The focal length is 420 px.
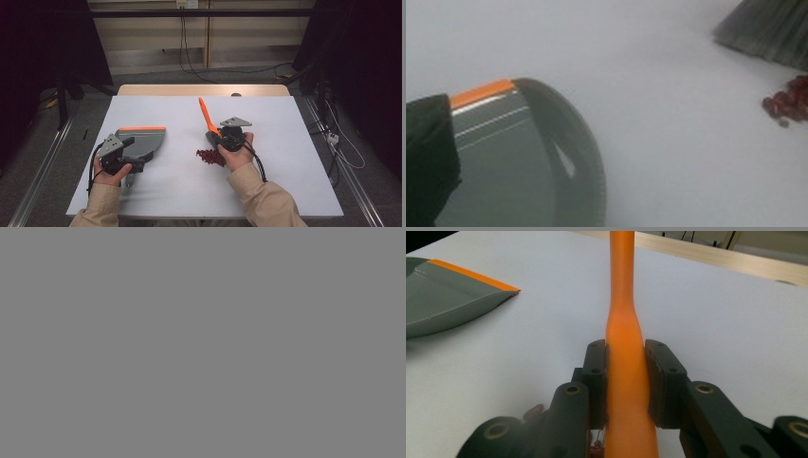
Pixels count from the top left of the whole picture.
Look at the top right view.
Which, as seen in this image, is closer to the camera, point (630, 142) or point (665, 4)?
point (630, 142)

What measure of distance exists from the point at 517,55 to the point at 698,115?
12.7cm

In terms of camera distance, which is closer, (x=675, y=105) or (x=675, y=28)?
(x=675, y=105)

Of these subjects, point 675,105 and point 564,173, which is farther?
point 675,105

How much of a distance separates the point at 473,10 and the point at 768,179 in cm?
24.3

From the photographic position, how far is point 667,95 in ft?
0.88

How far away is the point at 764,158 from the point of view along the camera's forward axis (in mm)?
235

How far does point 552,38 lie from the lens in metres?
0.31

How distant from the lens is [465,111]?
0.763 ft

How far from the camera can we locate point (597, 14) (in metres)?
0.34

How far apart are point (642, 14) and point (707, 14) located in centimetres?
5.8

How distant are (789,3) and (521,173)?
0.921 feet

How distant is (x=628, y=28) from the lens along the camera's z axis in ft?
1.07

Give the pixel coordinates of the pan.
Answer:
(521, 173)

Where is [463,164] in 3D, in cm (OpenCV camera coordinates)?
(-7.2, 2.5, 21.1)

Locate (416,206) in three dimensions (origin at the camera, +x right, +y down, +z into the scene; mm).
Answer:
(-34, 16, 75)

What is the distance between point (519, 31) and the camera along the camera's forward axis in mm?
309

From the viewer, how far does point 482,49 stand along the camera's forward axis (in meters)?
0.29
